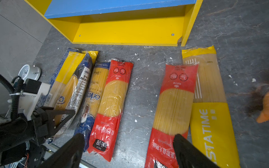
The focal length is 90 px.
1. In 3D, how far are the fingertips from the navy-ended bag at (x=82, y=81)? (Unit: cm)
28.4 centimetres.
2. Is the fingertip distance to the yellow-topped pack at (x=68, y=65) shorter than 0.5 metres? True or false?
True.
